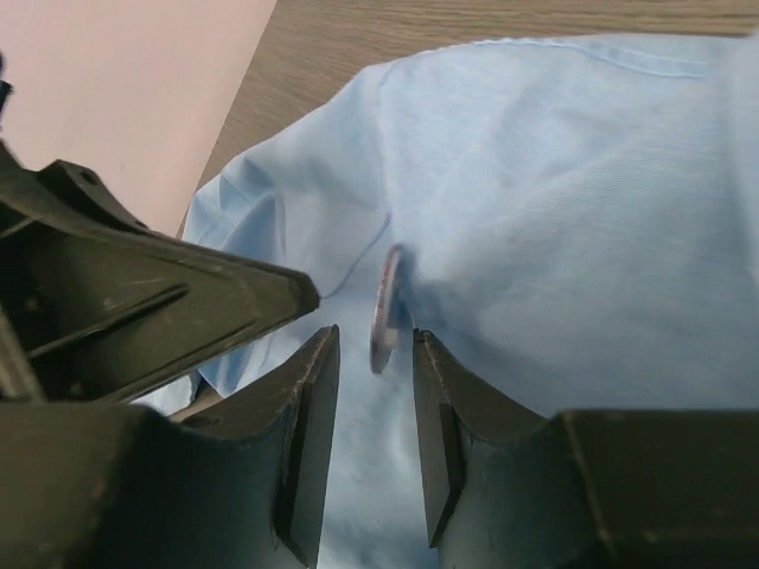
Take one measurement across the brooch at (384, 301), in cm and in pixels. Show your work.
True span ≈ 4.1 cm
Endpoints: (382, 370), (387, 254)
Span in the image = √((387 − 382)² + (370 − 254)²) = 116 px
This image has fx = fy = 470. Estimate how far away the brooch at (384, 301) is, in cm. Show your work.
Depth = focal length × true span ÷ span in the image = 470 × 4.1 ÷ 116 = 16.6 cm
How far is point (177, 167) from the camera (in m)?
0.456
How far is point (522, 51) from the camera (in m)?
0.135
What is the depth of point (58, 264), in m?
0.147
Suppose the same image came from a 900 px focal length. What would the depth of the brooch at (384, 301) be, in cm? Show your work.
Depth = focal length × true span ÷ span in the image = 900 × 4.1 ÷ 116 = 31.8 cm
